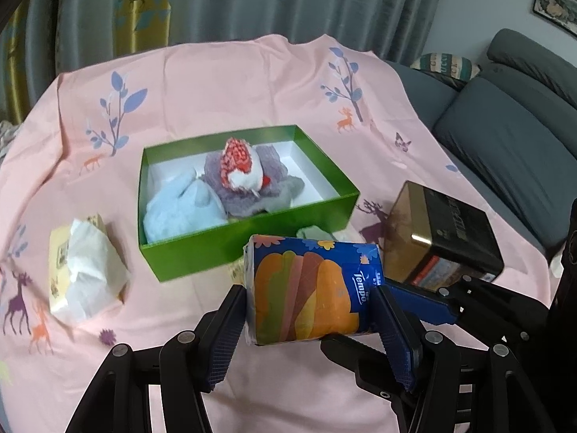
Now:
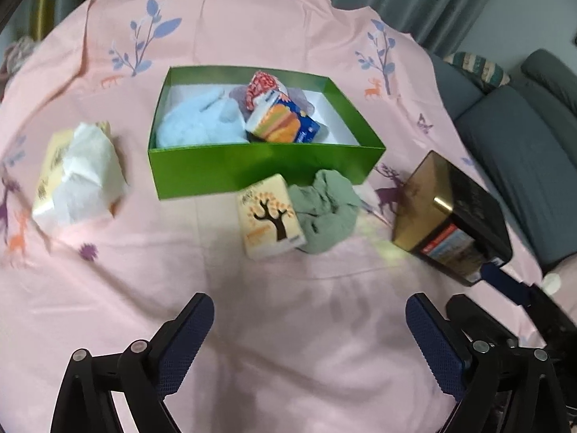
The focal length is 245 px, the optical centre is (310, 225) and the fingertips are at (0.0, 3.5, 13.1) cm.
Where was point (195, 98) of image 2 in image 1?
[171, 183]
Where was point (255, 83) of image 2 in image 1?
[228, 156]
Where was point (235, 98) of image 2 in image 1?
[208, 175]
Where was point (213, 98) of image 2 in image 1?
[186, 183]
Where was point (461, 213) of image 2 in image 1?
[441, 243]
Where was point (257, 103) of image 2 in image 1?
[232, 180]
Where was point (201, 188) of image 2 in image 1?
[194, 266]
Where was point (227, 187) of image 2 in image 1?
[218, 261]
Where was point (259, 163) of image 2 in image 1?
[242, 233]
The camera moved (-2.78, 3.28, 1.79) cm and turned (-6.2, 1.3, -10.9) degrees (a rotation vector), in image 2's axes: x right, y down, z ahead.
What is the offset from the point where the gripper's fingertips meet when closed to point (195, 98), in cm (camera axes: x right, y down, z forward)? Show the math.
Match in image 1: (171, 183)
Lens distortion: too large to triangulate
Depth by eye ≈ 20.7 cm
Right of the camera ≈ -11.9 cm
Down from the camera ≈ -13.1 cm
Offset = (right, down, depth) - fingertips = (-11.9, -13.1, 20.7) - (0.0, 3.5, 13.1) = (-11.9, -16.6, 7.6) cm
Between the fingers? no
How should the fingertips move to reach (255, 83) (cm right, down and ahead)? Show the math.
Match in image 1: (228, 156)
Lens distortion: too large to triangulate
Depth by eye ≈ 24.3 cm
Right of the camera ≈ -6.4 cm
Down from the camera ≈ -16.3 cm
Offset = (right, down, depth) - fingertips = (-6.4, -16.3, 24.3) - (0.0, 3.5, 13.1) = (-6.4, -19.8, 11.2) cm
Between the fingers? no
